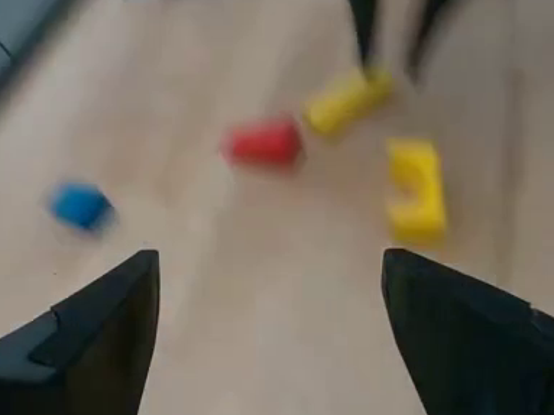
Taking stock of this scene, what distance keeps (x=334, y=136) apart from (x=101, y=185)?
196mm

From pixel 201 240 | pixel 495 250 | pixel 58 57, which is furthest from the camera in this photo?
pixel 58 57

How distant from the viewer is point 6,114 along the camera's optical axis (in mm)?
448

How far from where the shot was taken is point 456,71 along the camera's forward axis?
39.0 cm

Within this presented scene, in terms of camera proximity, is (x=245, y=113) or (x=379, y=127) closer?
(x=379, y=127)

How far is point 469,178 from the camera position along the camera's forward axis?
13.28 inches

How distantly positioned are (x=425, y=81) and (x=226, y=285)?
22.9 centimetres

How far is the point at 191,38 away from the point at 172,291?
27.4 centimetres

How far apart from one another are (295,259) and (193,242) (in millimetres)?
77

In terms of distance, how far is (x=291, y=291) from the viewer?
31.1cm

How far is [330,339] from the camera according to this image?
29.2cm

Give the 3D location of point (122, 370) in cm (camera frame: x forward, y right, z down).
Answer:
(8.0, -2.7, 2.9)

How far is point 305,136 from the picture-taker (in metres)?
0.377

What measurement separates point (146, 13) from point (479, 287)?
511 millimetres

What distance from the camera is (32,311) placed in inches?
12.88

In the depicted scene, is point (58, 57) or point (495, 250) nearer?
point (495, 250)

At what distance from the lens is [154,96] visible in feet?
1.408

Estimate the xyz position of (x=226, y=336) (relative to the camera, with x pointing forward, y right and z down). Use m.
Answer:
(0.300, -0.033, 0.082)

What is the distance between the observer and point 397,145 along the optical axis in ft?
1.072

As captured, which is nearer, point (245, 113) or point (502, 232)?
point (502, 232)

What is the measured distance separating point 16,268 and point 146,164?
0.435 feet

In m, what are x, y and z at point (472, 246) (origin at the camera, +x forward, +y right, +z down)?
(0.312, 0.121, 0.024)

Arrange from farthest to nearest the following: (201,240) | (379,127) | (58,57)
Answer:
1. (58,57)
2. (379,127)
3. (201,240)
